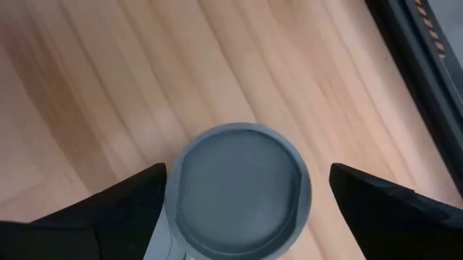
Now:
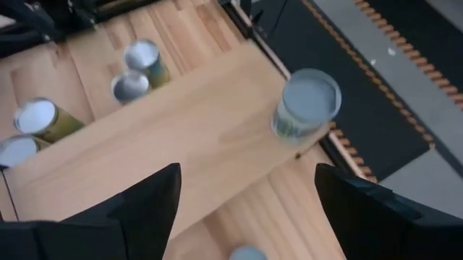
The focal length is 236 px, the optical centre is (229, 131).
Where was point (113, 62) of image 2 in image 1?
out of view
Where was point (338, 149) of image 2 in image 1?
out of view
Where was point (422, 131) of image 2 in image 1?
[435, 36]
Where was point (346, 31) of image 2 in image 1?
out of view
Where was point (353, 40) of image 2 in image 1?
out of view
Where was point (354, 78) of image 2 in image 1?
out of view
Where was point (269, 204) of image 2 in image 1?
[213, 96]
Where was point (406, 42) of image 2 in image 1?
out of view
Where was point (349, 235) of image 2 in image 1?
on the gripper
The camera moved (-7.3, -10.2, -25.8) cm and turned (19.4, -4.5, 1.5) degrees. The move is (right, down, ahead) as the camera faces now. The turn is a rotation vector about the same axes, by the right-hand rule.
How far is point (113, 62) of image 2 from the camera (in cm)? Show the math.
Match in image 1: out of view, so can't triangulate
Estimated depth ≈ 54.7 cm
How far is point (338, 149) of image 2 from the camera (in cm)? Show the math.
Match in image 1: out of view, so can't triangulate
Estimated depth ≈ 46.6 cm
